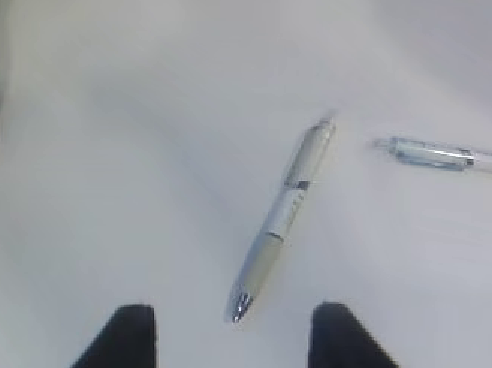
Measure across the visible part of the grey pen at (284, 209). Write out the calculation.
Actual size ≈ 14.1 cm
Edges: (233, 318), (328, 117)
Size in pixels = sqrt((328 - 233)^2 + (318 - 117)^2) = 222 px
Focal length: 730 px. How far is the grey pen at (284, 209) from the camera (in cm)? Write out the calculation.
Depth = focal length * actual size / size in pixels = 730 * 14.1 / 222 = 46.4 cm
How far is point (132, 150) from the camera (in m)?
0.443
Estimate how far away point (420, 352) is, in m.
0.431
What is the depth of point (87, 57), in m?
0.459
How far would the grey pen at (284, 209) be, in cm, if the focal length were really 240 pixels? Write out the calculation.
Depth = focal length * actual size / size in pixels = 240 * 14.1 / 222 = 15.2 cm
